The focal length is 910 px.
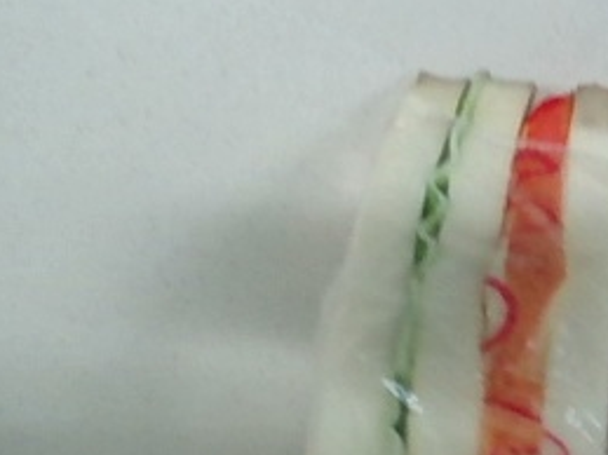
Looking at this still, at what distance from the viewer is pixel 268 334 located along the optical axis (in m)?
0.216

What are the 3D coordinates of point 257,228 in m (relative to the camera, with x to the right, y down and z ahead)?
(-0.010, 0.001, 0.213)

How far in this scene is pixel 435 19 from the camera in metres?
0.200

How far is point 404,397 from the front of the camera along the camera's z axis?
140 millimetres

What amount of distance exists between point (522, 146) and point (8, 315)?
127 millimetres

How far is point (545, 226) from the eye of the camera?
0.495ft

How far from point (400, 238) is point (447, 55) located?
2.51 inches

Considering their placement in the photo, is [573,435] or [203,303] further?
[203,303]

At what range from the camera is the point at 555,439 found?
13.5cm

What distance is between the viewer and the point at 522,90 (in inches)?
7.66

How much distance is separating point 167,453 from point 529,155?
0.383 feet

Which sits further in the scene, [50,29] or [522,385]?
[50,29]

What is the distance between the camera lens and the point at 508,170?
6.27 inches

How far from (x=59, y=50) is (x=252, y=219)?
0.177ft

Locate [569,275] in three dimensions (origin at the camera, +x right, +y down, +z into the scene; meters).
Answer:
(0.044, 0.008, 0.146)

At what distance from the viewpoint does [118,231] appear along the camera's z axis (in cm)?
21.7

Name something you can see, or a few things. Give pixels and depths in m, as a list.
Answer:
- sandwich (463, 435): 0.136 m

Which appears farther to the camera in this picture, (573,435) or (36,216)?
(36,216)
